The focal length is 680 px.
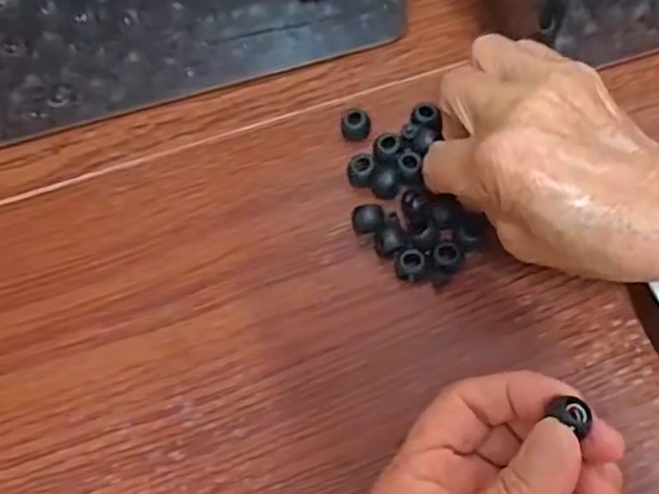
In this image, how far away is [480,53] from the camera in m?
0.282

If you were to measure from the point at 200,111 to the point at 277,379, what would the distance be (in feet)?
0.515

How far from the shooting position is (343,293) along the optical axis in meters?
0.313

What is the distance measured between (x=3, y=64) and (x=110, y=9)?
2.28 inches

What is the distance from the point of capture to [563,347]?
0.991 feet

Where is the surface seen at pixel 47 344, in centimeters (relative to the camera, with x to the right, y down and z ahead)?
(-12.0, 4.2, 30.7)

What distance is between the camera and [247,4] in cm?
32.8

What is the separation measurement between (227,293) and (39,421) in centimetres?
9.3

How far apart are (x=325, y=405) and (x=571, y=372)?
0.368 feet

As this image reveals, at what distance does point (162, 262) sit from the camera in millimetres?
316

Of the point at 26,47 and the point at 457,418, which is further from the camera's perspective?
the point at 26,47

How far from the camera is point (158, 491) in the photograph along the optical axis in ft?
0.963

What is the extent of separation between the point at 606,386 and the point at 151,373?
0.201m

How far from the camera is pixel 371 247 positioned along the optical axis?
0.323 metres

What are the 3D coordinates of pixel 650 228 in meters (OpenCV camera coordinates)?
(0.115, -0.007, 0.231)

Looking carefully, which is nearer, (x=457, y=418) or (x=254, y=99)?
(x=457, y=418)

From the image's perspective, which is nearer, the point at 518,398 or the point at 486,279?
the point at 518,398

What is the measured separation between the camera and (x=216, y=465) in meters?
0.294

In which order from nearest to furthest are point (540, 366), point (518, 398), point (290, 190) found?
point (518, 398)
point (540, 366)
point (290, 190)

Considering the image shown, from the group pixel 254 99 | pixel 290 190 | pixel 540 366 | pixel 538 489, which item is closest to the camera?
pixel 538 489

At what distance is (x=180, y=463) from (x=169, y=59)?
0.627ft

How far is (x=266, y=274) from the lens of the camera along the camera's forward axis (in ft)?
1.031

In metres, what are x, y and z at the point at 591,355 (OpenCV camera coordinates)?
(0.120, 0.050, 0.297)
